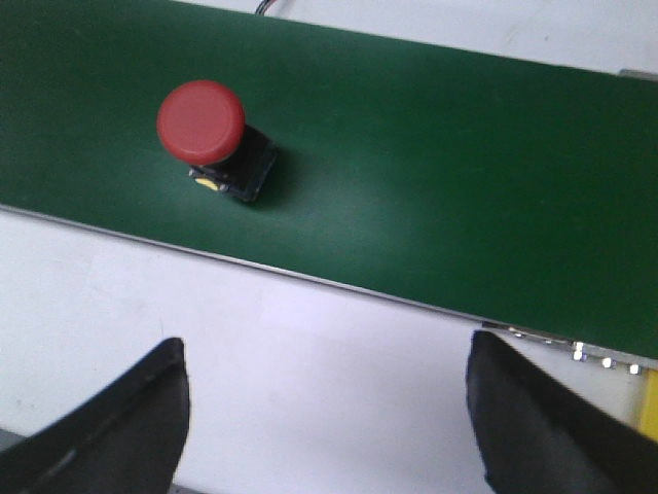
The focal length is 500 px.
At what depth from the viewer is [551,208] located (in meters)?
0.27

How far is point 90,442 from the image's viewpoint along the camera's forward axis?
73 mm

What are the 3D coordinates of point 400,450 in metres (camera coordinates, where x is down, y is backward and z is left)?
(0.137, -0.324, -0.047)

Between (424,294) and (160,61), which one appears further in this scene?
(160,61)

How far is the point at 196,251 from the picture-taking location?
28.9 centimetres

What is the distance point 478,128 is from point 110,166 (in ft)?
0.69

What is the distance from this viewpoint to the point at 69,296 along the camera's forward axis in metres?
0.36

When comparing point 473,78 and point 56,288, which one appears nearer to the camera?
point 473,78

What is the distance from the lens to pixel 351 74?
292mm

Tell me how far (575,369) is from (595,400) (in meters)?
0.02

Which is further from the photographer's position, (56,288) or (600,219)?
(56,288)

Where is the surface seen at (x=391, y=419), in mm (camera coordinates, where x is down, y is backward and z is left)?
(118, -327, -42)

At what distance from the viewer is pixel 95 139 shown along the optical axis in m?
0.30

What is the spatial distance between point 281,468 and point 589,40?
1.165 ft

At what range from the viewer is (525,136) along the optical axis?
0.28 meters

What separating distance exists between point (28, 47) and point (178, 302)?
0.19 metres

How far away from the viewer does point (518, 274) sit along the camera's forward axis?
10.57 inches
